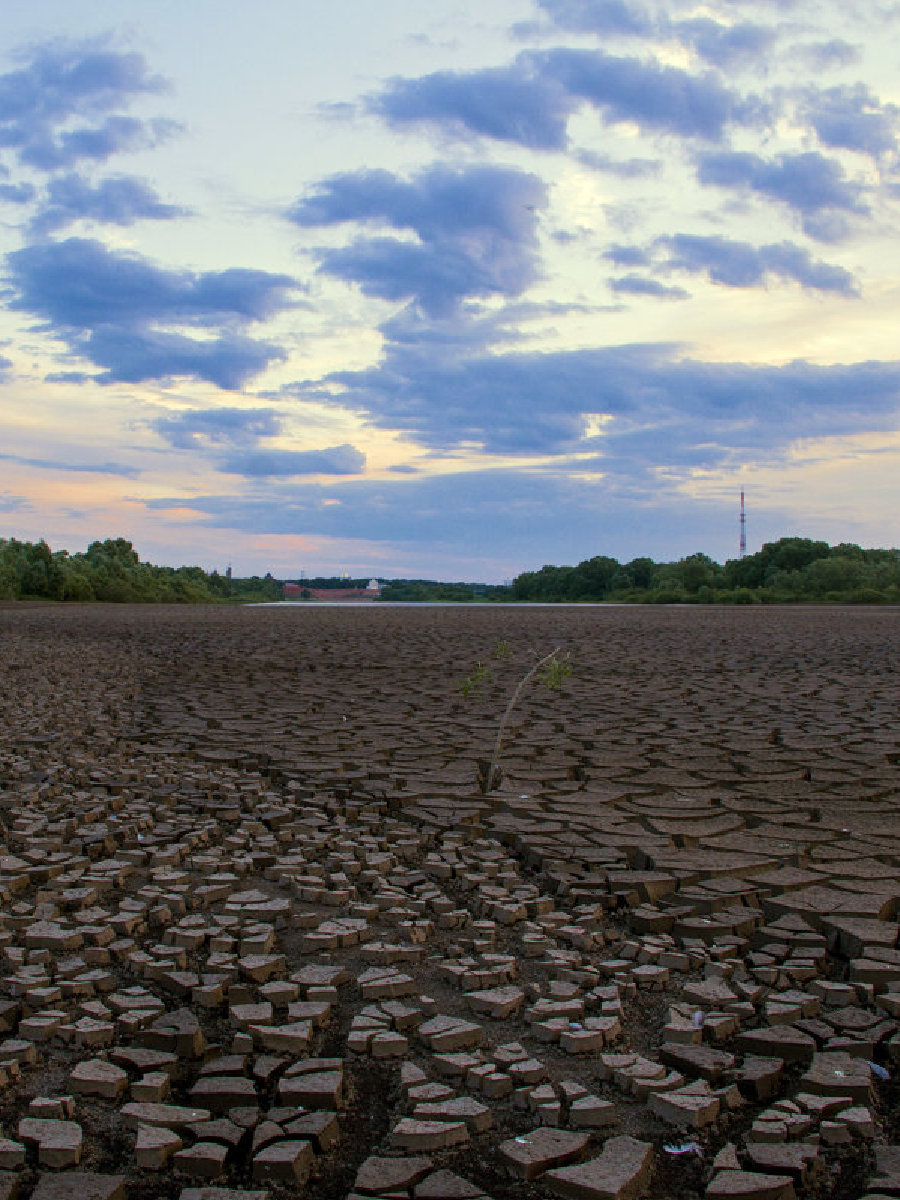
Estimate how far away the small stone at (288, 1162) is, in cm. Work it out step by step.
Edge pixels: (253, 1160), (316, 1160)
Actual span ≈ 12.6 cm
Apparent span = 316 - 253 = 63 px
Focal length ≈ 1010 px
Distance from the camera = focal length · actual span / apparent span = 1010 · 12.6 / 63 = 202.0 cm
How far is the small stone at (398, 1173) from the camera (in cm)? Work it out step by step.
Edge pixels: (358, 1169), (431, 1169)
Actual span ≈ 14.4 cm
Apparent span = 431 - 358 = 73 px
Distance from the camera = focal length · actual span / apparent span = 1010 · 14.4 / 73 = 199.2 cm
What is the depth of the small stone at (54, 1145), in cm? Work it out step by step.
Edge pixels: (18, 1136), (83, 1136)
Actual span ≈ 13.4 cm
Apparent span = 83 - 18 = 65 px
Distance from the camera = focal length · actual span / apparent span = 1010 · 13.4 / 65 = 208.2 cm
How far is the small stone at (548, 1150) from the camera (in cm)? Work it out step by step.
Edge pixels: (506, 1166), (586, 1132)
Actual span ≈ 17.7 cm
Apparent span = √((586 - 506)² + (1166 - 1132)²) = 87 px
Distance from the camera = focal length · actual span / apparent span = 1010 · 17.7 / 87 = 205.5 cm
